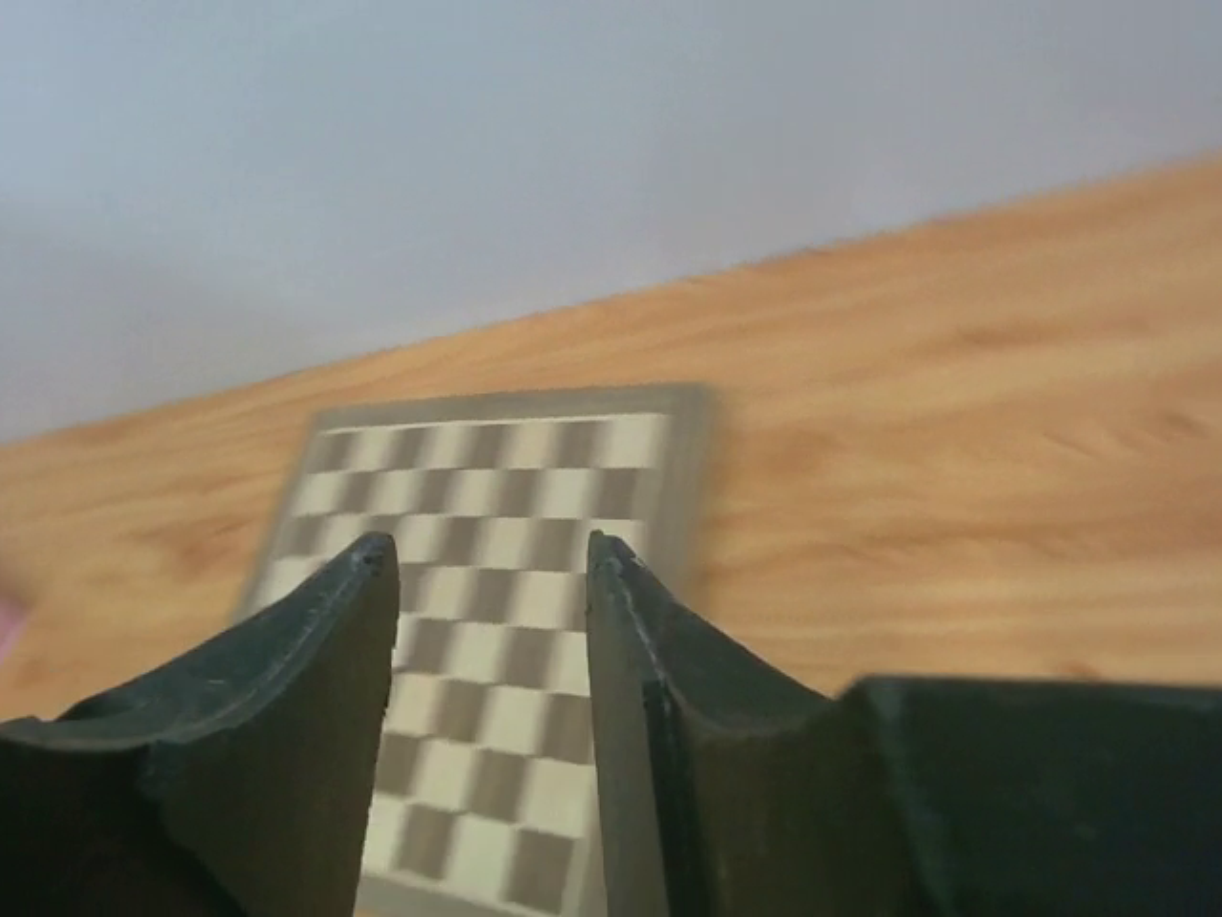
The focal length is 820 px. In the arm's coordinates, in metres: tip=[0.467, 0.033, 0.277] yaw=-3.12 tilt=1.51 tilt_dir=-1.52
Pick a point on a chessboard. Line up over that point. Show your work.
Chessboard: at (485, 476)
Spot straight below the gripper: (780, 829)
Gap right in the picture: about -0.128 m
Gap up in the picture: about 0.198 m
Picture right, in the arm's axes = (cos(yaw), sin(yaw)) = (cos(-3.12), sin(-3.12)) = (-1.000, -0.022)
Picture up, in the arm's axes = (-sin(yaw), cos(yaw)) = (0.022, -1.000)
Move = gap right * picture right + gap up * picture up = -0.128 * (-1.000, -0.022) + 0.198 * (0.022, -1.000) = (0.132, -0.195) m
Target = tip + move = (0.467, 0.033) + (0.132, -0.195) = (0.599, -0.162) m
Length of the move = sqrt(0.132^2 + (-0.195)^2) = 0.235 m
Already lined up (within 0.02 m)? 0.235 >= 0.02, so no
